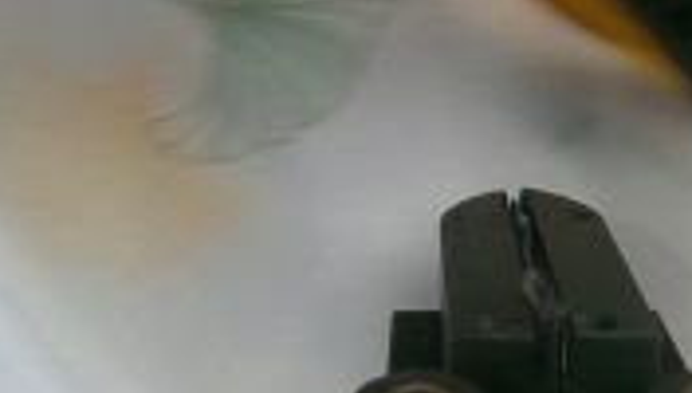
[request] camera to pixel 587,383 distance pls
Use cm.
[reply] 6.6 cm
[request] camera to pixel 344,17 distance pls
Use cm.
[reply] 13.6 cm
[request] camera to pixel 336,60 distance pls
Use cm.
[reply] 13.3 cm
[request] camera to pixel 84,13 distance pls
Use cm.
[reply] 15.3 cm
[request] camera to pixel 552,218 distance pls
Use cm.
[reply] 8.8 cm
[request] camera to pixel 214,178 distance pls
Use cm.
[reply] 13.1 cm
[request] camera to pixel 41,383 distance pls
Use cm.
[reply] 12.6 cm
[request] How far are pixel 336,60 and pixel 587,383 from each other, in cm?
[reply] 7.8 cm
